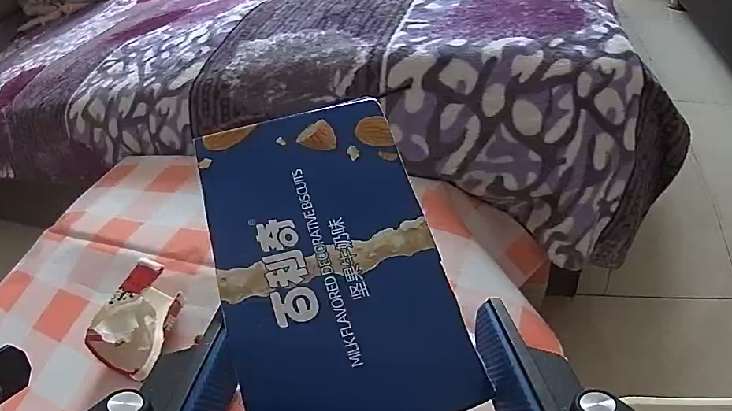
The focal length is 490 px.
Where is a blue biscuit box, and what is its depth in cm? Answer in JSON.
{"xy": [349, 342], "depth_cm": 10.1}
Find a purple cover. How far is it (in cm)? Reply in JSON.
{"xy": [476, 19], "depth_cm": 56.5}
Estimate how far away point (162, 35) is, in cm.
78.0
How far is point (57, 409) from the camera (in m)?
0.326
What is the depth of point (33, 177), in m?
0.813
